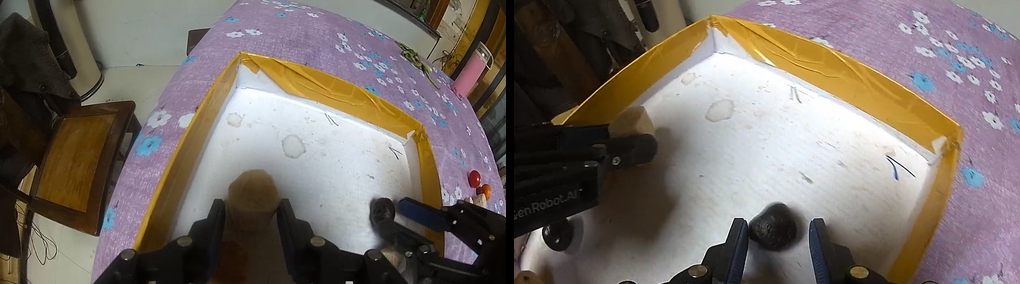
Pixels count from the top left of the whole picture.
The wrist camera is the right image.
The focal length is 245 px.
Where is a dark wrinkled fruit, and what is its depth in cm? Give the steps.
Pixel: (775, 227)
Endpoints: (756, 244), (794, 214)
Apparent span = √((794 − 756)² + (244 − 214)²) = 48 px
True span ≈ 2.4 cm
Depth = focal length × true span / apparent span = 245 × 2.4 / 48 = 12.2 cm
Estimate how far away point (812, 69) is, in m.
0.172
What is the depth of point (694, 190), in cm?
14.8
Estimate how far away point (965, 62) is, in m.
0.212
